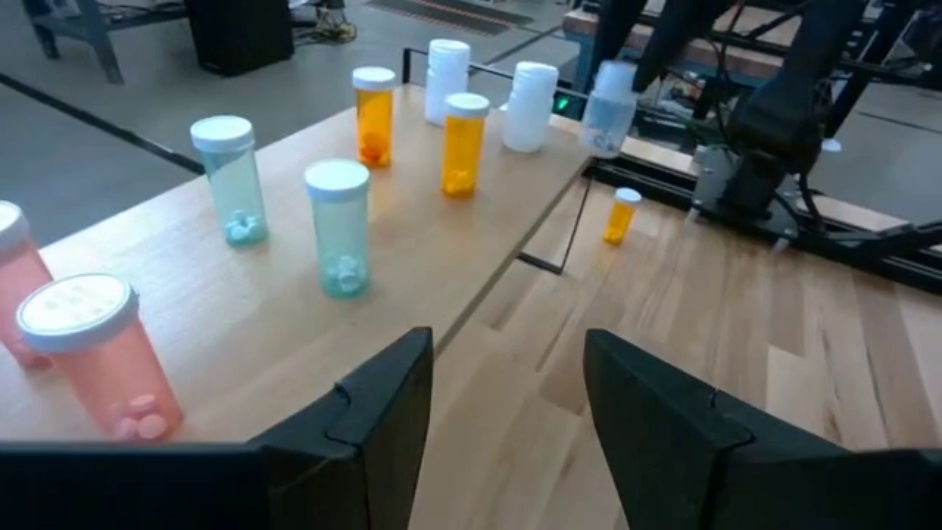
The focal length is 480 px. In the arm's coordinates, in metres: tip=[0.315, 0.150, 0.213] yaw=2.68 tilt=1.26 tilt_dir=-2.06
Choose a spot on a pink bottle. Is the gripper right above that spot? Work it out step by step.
Pink bottle: pixel (77, 317)
Going straight down, the gripper lands: below the image
Error right in the image ≈ -0.115 m
Error up in the image ≈ 0.015 m
Image right, in the arm's axes = (cos(yaw), sin(yaw)) = (cos(2.68), sin(2.68)) = (-0.895, 0.445)
Image up, in the arm's axes = (-sin(yaw), cos(yaw)) = (-0.445, -0.895)
Move = error right * image right + error up * image up = -0.115 * (-0.895, 0.445) + 0.015 * (-0.445, -0.895) = (0.096, -0.065) m
Target = tip + move = (0.315, 0.150) + (0.096, -0.065) = (0.411, 0.085) m
Length of the move = sqrt(0.096^2 + (-0.065)^2) = 0.116 m
Lined up (within 0.02 m)? 0.116 >= 0.02, so no
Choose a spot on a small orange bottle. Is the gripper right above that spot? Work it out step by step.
Small orange bottle: pixel (626, 196)
Going straight down, the gripper lands: below the image
Error right in the image ≈ 0.168 m
Error up in the image ≈ 0.384 m
Image right, in the arm's axes = (cos(yaw), sin(yaw)) = (cos(2.68), sin(2.68)) = (-0.895, 0.445)
Image up, in the arm's axes = (-sin(yaw), cos(yaw)) = (-0.445, -0.895)
Move = error right * image right + error up * image up = 0.168 * (-0.895, 0.445) + 0.384 * (-0.445, -0.895) = (-0.321, -0.269) m
Target = tip + move = (0.315, 0.150) + (-0.321, -0.269) = (-0.006, -0.119) m
Length of the move = sqrt((-0.321)^2 + (-0.269)^2) = 0.419 m
Lined up (within 0.02 m)? 0.419 >= 0.02, so no
